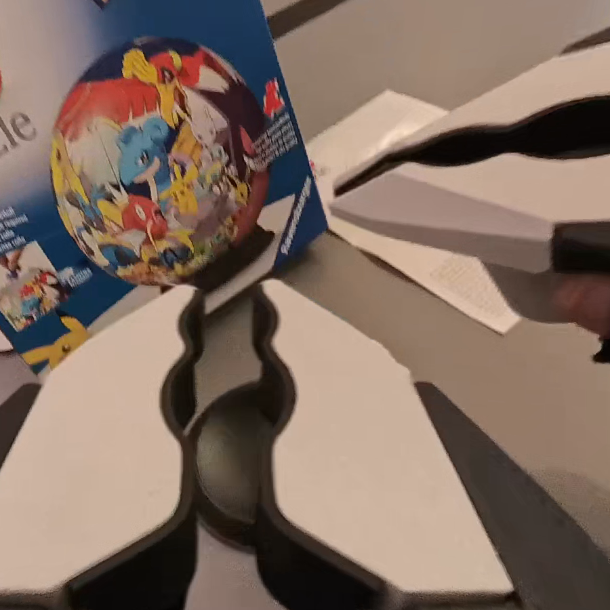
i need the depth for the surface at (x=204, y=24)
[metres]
0.26 m.
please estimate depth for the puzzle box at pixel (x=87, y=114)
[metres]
0.24 m.
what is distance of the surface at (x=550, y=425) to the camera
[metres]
0.27 m.
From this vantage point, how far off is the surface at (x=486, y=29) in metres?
0.52 m.
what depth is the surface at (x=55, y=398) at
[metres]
0.08 m.
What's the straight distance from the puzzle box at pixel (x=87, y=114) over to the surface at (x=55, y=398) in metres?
0.19 m.
